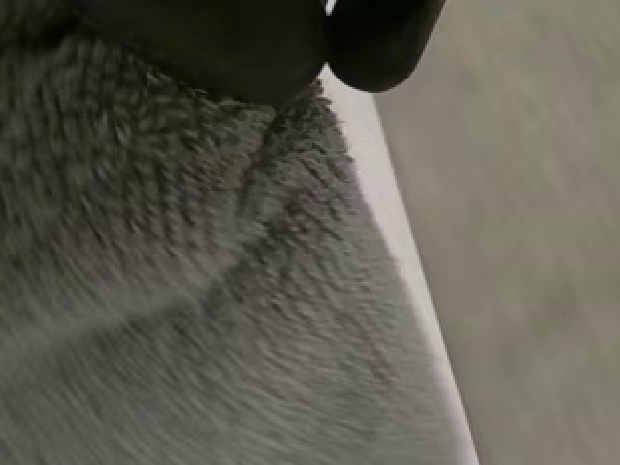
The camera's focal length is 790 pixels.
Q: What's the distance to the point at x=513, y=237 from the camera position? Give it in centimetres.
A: It's about 68.3 cm away.
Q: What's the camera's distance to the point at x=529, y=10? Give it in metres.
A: I'd say 0.725 m.
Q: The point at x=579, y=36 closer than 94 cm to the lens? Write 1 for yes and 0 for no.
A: 1
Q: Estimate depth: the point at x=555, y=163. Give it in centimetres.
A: 67.7 cm, roughly.
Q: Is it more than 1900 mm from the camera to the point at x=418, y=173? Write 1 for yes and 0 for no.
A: 0
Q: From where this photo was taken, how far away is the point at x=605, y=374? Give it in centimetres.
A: Its depth is about 61.6 cm.
